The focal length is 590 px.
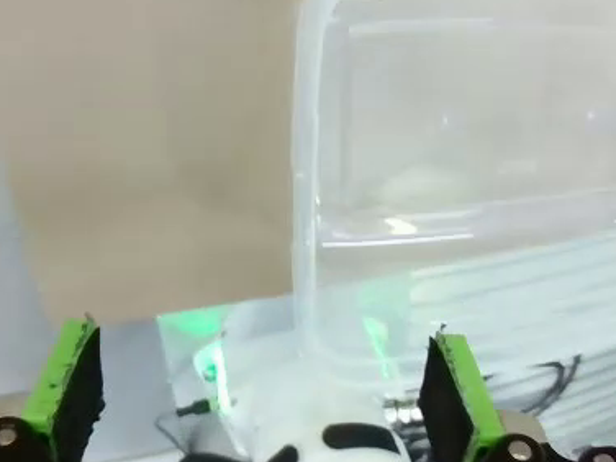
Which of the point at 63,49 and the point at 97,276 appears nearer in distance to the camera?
the point at 63,49

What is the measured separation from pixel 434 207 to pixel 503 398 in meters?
0.43

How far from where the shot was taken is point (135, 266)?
345mm

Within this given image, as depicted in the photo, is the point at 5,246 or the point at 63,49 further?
the point at 5,246

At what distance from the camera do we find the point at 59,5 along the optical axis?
0.27m

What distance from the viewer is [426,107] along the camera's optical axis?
33.7 centimetres

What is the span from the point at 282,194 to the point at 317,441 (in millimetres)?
178

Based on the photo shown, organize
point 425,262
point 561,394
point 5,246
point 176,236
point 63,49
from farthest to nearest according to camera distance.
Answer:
point 5,246, point 561,394, point 425,262, point 176,236, point 63,49

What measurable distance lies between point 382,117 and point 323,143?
0.04 m

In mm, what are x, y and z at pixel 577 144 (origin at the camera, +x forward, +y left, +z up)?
(374, -184, 55)

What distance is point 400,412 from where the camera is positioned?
571 millimetres

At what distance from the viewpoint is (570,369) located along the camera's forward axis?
709 mm

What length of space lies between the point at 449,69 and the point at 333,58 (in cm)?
7.1

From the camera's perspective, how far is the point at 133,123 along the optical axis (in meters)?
0.30

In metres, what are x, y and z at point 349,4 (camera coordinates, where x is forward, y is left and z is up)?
(0.299, -0.024, 0.119)

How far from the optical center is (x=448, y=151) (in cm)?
35.3

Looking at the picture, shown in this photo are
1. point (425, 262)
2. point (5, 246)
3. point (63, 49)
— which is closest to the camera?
point (63, 49)

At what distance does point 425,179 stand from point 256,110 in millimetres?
114

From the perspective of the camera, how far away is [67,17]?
0.888 feet

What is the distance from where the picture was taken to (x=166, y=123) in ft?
1.01

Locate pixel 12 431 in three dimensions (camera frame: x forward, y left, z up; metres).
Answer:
(0.094, 0.052, -0.037)

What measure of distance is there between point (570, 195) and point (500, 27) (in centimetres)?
13.7

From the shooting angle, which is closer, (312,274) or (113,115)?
(113,115)
